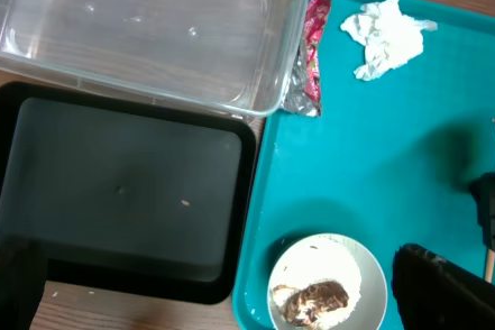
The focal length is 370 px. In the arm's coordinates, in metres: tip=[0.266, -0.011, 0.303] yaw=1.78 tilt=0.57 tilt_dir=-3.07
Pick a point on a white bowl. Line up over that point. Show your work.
White bowl: pixel (295, 266)
Spot straight below the gripper: (196, 189)
Offset right in the image ≈ 0.107 m
Offset up in the image ≈ -0.082 m
Image right, in the arm's axes = (cos(yaw), sin(yaw)) = (cos(1.78), sin(1.78)) = (-0.208, 0.978)
Image up, in the arm's axes = (-sin(yaw), cos(yaw)) = (-0.978, -0.208)
Move = offset right × image right + offset up × image up = 0.107 × (-0.208, 0.978) + (-0.082) × (-0.978, -0.208) = (0.058, 0.122) m
Goal = tip + move = (0.266, -0.011) + (0.058, 0.122) = (0.324, 0.111) m
Length of the move = √(0.058² + 0.122²) = 0.135 m
Lined up already (within 0.02 m)? 0.135 ≥ 0.02, so no
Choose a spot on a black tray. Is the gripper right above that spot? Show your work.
Black tray: pixel (116, 193)
Spot straight below the gripper: (196, 189)
Offset right in the image ≈ -0.087 m
Offset up in the image ≈ -0.006 m
Image right, in the arm's axes = (cos(yaw), sin(yaw)) = (cos(1.78), sin(1.78)) = (-0.208, 0.978)
Image up, in the arm's axes = (-sin(yaw), cos(yaw)) = (-0.978, -0.208)
Move = offset right × image right + offset up × image up = -0.087 × (-0.208, 0.978) + (-0.006) × (-0.978, -0.208) = (0.024, -0.084) m
Goal = tip + move = (0.266, -0.011) + (0.024, -0.084) = (0.290, -0.095) m
Length of the move = √(0.024² + (-0.084)²) = 0.087 m
Lined up (within 0.02 m)? 0.087 ≥ 0.02, so no
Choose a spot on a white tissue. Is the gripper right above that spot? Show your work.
White tissue: pixel (385, 30)
Spot straight below the gripper: (196, 189)
Offset right in the image ≈ 0.206 m
Offset up in the image ≈ 0.175 m
Image right, in the arm's axes = (cos(yaw), sin(yaw)) = (cos(1.78), sin(1.78)) = (-0.208, 0.978)
Image up, in the arm's axes = (-sin(yaw), cos(yaw)) = (-0.978, -0.208)
Move = offset right × image right + offset up × image up = 0.206 × (-0.208, 0.978) + 0.175 × (-0.978, -0.208) = (-0.214, 0.165) m
Goal = tip + move = (0.266, -0.011) + (-0.214, 0.165) = (0.052, 0.154) m
Length of the move = √((-0.214)² + 0.165²) = 0.270 m
Lined up (within 0.02 m)? 0.270 ≥ 0.02, so no
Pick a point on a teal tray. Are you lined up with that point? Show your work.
Teal tray: pixel (368, 167)
Spot straight below the gripper: (196, 189)
Offset right in the image ≈ 0.196 m
Offset up in the image ≈ 0.024 m
Image right, in the arm's axes = (cos(yaw), sin(yaw)) = (cos(1.78), sin(1.78)) = (-0.208, 0.978)
Image up, in the arm's axes = (-sin(yaw), cos(yaw)) = (-0.978, -0.208)
Move = offset right × image right + offset up × image up = 0.196 × (-0.208, 0.978) + 0.024 × (-0.978, -0.208) = (-0.064, 0.187) m
Goal = tip + move = (0.266, -0.011) + (-0.064, 0.187) = (0.202, 0.176) m
Length of the move = √((-0.064)² + 0.187²) = 0.198 m
Lined up (within 0.02 m)? 0.198 ≥ 0.02, so no
